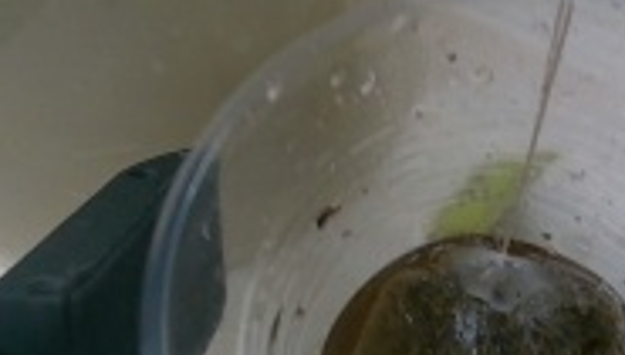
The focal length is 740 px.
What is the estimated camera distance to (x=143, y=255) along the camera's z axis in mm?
79

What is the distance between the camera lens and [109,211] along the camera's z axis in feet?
0.27

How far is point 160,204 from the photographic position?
0.278 feet

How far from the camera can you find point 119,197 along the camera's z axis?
8.5 cm

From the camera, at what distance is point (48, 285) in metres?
0.07
